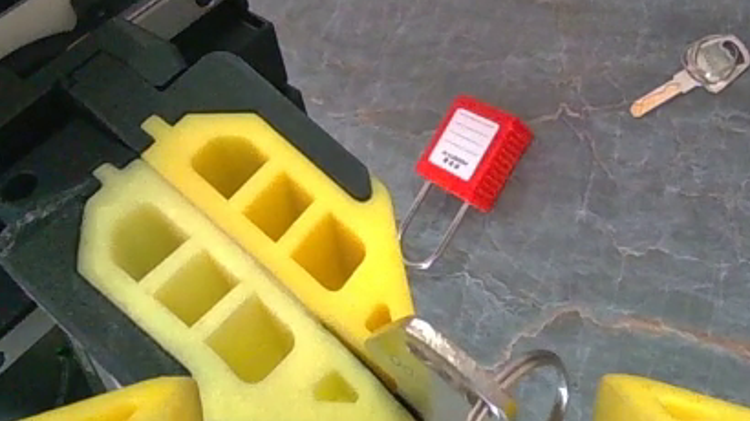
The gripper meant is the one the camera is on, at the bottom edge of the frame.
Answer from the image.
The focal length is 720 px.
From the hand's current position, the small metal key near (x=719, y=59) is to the right.
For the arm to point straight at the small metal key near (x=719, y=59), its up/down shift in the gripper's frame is 3 cm down.
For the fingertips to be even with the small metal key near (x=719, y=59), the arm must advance 22 cm.
